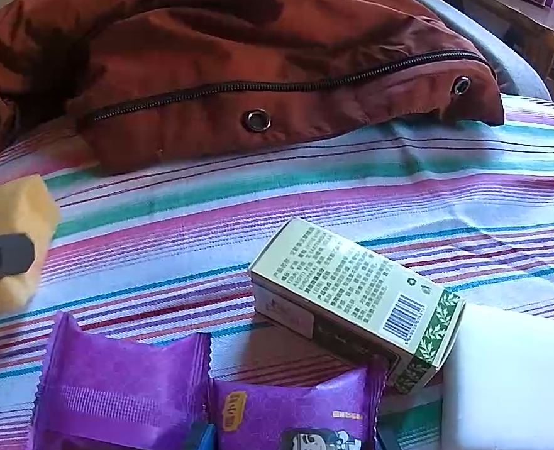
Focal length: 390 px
[request] distance from camera to the green-and-cream carton at (354, 291)? Answer in centimeters.
[reply] 12.2 centimeters
[request] Does the photo show a white block? Yes or no?
[reply] Yes
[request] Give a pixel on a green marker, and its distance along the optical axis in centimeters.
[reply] This photo doesn't show any green marker.
[request] Work out how far pixel (21, 317) is from the camera's viewpoint. Answer in centimeters.
[reply] 15.2 centimeters
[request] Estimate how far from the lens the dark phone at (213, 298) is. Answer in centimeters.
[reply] I can't tell, because I don't see any dark phone.
[request] From the camera's point of view, which is nearer: pixel (25, 207) or pixel (92, 344)?
[reply] Pixel (92, 344)
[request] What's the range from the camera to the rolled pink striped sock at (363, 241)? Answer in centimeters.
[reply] I can't see the rolled pink striped sock here.
